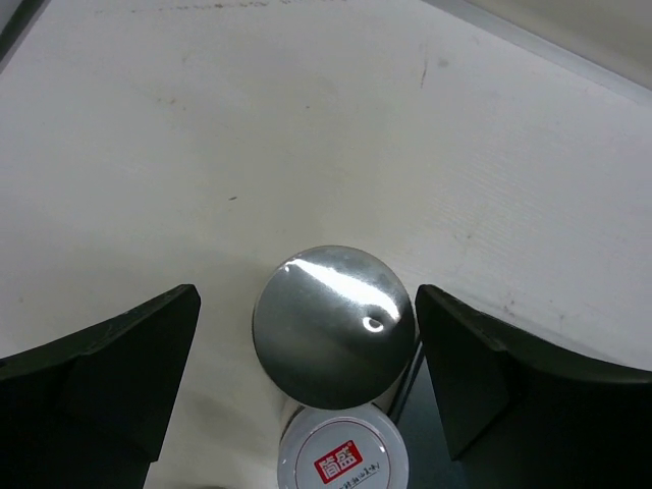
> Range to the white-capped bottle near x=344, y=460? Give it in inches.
Roughly 7.1 inches.
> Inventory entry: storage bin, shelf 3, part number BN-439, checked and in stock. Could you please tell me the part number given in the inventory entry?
BN-439
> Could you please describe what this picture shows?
Two black gripper fingers are on either side of a shiny, round silver top, with a white lid bearing a red logo next to it, above a pale, marked surface.
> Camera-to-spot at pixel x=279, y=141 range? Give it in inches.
Roughly 11.9 inches.
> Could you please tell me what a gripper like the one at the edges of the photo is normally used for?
It is normally used for grasping and holding objects.
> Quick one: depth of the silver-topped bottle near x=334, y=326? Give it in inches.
Roughly 5.2 inches.
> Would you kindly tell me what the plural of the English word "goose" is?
The plural of "goose" is "geese".
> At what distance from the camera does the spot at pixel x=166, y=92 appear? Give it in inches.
Roughly 11.9 inches.
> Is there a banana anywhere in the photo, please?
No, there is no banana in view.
